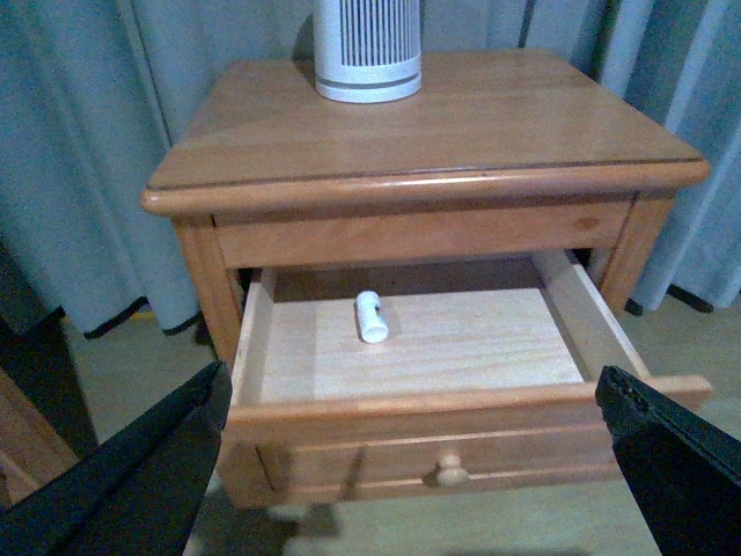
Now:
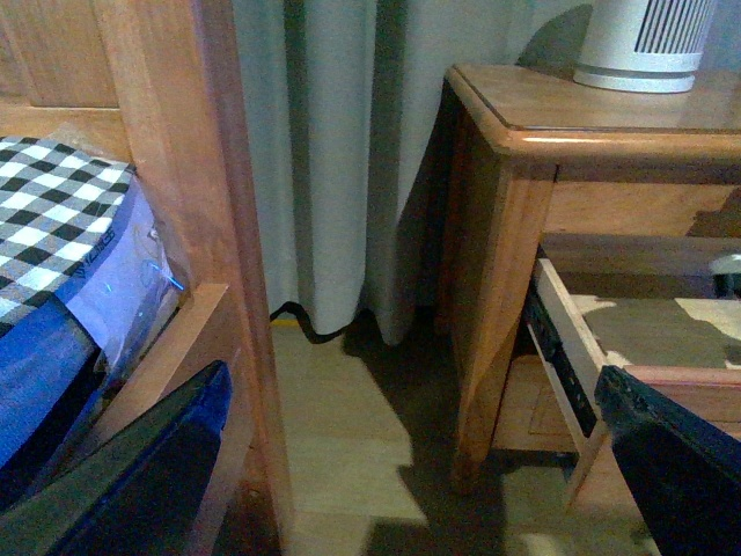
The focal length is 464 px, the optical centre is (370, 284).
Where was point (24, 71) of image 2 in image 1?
out of view
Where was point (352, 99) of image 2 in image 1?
hidden
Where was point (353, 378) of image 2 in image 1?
hidden
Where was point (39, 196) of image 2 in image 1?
out of view
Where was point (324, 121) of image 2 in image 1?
hidden
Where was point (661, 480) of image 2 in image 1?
on the gripper
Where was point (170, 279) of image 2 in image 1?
hidden
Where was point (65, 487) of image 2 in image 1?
on the gripper
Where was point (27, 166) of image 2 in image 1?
out of view
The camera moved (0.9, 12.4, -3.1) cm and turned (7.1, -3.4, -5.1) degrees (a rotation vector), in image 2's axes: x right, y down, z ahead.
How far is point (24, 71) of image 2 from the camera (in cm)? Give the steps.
In image 1: out of view, so can't triangulate
Depth by eye ≈ 28.5 cm
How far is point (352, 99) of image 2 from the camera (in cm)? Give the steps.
In image 1: hidden, so can't triangulate
Depth by eye ≈ 67.7 cm
